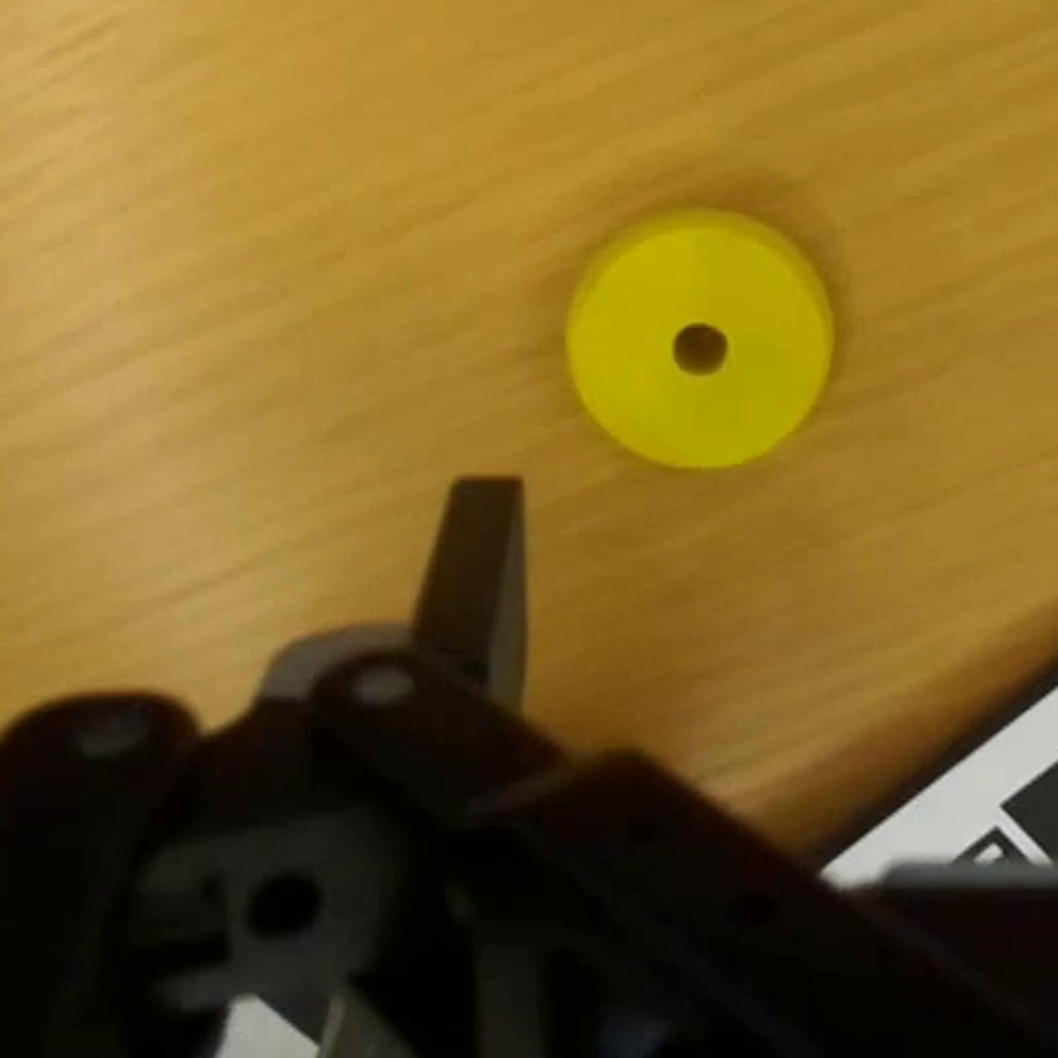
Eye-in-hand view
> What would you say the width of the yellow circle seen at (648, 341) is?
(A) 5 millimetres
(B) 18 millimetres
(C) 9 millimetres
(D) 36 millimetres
(D)
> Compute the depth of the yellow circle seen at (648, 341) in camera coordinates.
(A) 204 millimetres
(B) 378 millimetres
(A)
